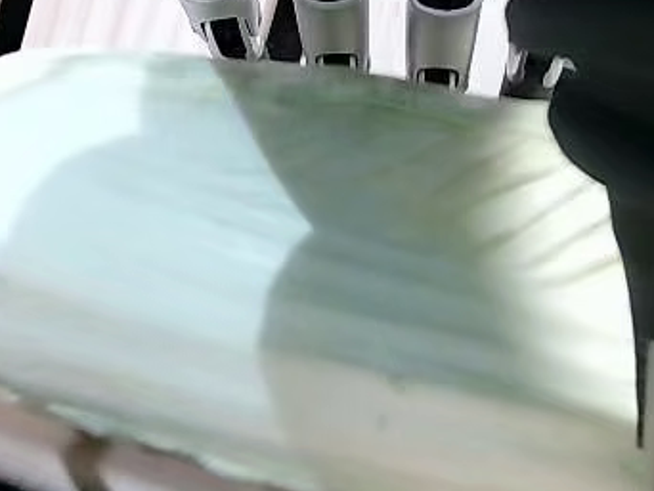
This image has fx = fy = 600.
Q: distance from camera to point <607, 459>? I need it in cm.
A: 9 cm
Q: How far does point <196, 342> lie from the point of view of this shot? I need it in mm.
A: 108 mm
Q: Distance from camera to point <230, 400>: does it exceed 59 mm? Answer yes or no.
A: Yes
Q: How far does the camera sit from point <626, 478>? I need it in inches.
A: 4 in
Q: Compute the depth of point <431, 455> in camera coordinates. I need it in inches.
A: 4 in
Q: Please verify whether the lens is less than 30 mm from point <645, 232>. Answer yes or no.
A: No
